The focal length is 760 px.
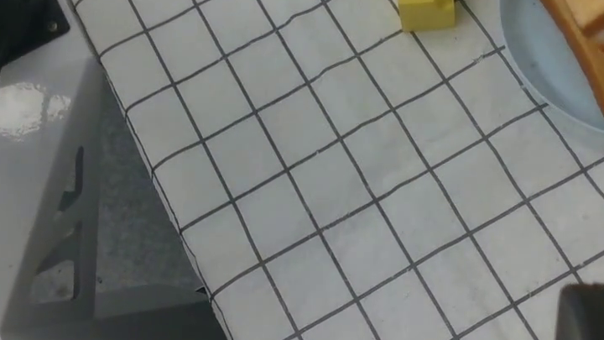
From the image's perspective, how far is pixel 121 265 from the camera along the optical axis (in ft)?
4.25

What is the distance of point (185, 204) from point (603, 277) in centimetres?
26.0

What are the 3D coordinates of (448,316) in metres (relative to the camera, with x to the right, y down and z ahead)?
(0.086, 0.086, 0.442)

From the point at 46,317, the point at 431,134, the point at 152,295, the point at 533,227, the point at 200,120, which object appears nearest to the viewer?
the point at 533,227

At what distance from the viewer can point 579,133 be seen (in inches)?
18.19

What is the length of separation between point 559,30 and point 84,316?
1.507 ft

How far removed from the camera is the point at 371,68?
0.51 metres

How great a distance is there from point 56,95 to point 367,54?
0.22 meters

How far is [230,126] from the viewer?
0.51 metres

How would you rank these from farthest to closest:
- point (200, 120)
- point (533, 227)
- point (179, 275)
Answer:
point (179, 275)
point (200, 120)
point (533, 227)

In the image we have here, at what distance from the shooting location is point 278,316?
18.17 inches

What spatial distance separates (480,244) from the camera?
0.45 meters

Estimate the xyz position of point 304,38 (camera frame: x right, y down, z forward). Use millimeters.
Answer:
(1, -91, 522)

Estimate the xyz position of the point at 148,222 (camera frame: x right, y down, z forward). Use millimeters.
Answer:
(-260, 88, 1312)

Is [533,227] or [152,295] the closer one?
[533,227]

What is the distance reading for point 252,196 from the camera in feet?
1.61

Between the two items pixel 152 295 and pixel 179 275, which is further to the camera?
pixel 179 275

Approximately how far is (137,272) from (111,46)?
2.604 feet

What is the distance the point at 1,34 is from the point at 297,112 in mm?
210

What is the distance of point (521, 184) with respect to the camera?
18.07 inches

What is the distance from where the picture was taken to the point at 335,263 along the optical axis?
0.47m

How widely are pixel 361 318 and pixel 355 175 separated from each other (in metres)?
0.09
